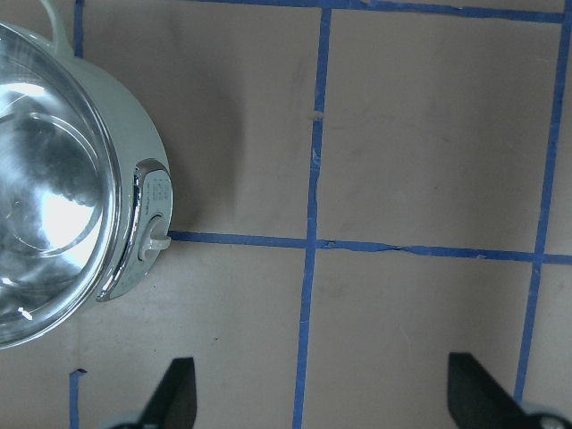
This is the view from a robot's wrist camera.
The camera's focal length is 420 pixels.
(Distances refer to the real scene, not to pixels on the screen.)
So how far is the spot at (188,299) from the spot at (289,174)?

16.9cm

Camera distance of the spot at (366,334)?

44.1cm

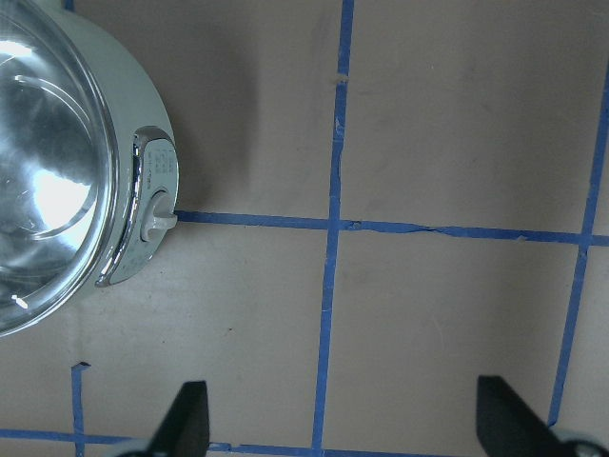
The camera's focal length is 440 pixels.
So how far is the spot at (67,90) from the spot at (203,47)?

11.7cm

Camera distance of the spot at (356,232)?

41.4cm

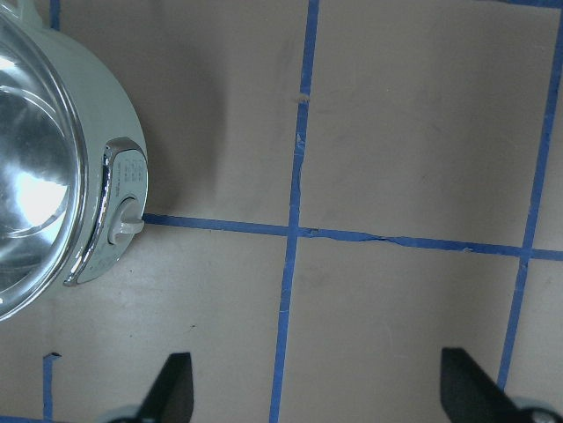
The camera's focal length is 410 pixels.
So how far is the spot at (423,159) from the spot at (218,208)?

20.7cm

Camera distance of the spot at (10,95)?

35.0cm

